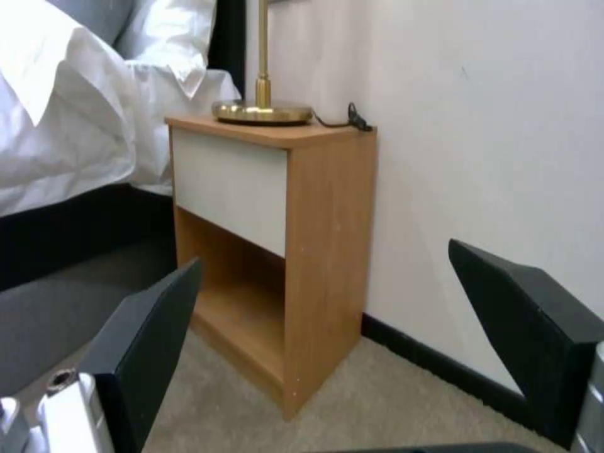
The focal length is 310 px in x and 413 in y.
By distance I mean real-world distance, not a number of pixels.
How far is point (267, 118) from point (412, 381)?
0.563m

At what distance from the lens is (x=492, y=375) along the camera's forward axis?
675 mm

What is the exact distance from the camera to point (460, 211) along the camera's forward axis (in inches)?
25.98

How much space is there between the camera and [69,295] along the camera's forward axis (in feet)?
2.403

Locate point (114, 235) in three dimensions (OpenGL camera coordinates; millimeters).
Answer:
(-456, -23, -754)

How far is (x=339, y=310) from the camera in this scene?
0.728 meters

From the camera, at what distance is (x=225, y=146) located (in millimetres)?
603

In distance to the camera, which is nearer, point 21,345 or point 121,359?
point 121,359

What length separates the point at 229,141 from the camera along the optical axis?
1.944ft

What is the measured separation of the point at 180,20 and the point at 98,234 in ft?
1.567

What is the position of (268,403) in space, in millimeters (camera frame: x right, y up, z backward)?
(-72, -292, -667)

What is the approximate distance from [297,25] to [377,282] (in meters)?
0.564

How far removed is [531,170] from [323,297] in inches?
17.15

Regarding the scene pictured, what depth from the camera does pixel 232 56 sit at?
3.163 ft

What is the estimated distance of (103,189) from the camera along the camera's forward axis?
695 millimetres

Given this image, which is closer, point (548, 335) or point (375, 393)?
point (548, 335)

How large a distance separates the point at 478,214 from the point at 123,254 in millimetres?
893

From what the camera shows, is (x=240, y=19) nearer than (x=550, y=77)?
No

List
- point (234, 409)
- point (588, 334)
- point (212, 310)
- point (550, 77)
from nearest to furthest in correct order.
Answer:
point (588, 334)
point (550, 77)
point (234, 409)
point (212, 310)

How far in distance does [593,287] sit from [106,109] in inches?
36.10

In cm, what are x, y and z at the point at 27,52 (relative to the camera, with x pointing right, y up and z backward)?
(-45.4, 21.2, -51.1)

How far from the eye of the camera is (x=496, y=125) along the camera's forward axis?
591 mm

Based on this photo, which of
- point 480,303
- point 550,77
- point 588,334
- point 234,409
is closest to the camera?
point 588,334
